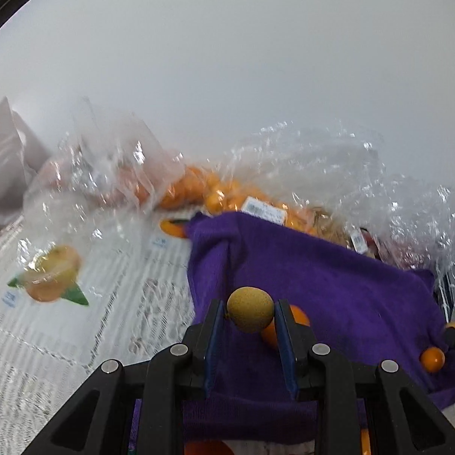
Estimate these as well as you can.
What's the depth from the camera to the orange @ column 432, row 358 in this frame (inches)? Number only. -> 7.1
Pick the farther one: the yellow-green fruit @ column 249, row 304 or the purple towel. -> purple towel
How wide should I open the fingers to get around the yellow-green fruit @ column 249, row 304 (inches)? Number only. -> 1.0
